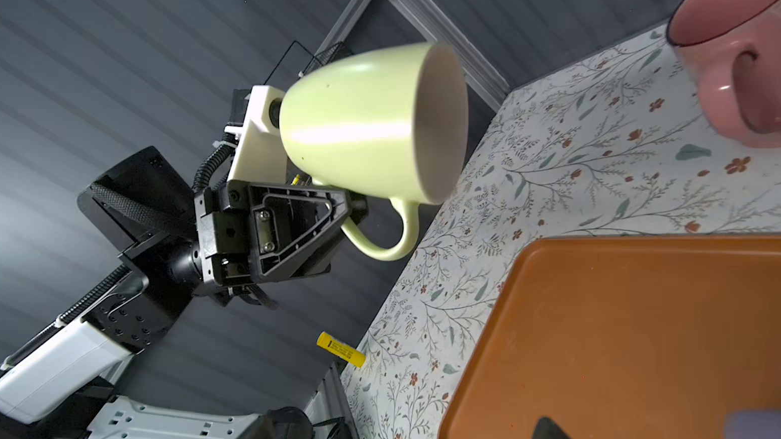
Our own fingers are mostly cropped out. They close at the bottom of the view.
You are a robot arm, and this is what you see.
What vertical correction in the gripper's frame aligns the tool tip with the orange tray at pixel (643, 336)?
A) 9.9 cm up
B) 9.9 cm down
B
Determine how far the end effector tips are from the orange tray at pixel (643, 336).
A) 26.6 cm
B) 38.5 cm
A
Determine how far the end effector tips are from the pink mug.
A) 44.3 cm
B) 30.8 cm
B
